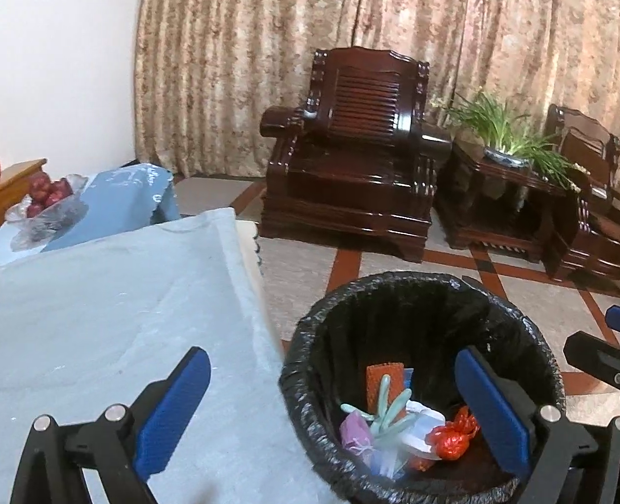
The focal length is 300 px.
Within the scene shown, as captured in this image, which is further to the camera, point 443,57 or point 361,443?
point 443,57

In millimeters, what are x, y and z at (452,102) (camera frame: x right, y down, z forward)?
(869, -954, 1593)

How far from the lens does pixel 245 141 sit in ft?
7.01

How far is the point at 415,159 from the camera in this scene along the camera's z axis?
1.26 metres

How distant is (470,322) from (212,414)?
0.36m

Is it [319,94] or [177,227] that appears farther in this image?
[319,94]

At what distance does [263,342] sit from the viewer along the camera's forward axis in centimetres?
32.6

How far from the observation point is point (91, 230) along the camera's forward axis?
57.0 centimetres

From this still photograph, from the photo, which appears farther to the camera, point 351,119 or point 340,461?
point 351,119

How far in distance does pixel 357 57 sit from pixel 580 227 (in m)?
1.60

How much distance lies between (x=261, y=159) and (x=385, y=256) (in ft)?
4.21

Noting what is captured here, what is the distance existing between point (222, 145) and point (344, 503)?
233.4cm

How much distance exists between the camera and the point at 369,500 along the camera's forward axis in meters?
0.18

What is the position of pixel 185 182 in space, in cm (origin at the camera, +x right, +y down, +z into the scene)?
(-97.8, -54.3, 219.0)

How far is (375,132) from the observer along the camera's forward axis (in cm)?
167.5

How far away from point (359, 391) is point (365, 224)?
3.201ft

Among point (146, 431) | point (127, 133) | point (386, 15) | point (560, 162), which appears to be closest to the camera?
point (146, 431)

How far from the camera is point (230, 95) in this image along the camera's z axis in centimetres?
195.8

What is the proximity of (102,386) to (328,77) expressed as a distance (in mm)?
1841

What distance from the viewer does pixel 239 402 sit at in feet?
0.90

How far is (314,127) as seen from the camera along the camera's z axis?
170.0 centimetres

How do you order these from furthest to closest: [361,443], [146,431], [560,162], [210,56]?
[210,56]
[560,162]
[361,443]
[146,431]

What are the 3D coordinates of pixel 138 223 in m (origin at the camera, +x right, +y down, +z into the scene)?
(-0.461, -0.081, 0.718)
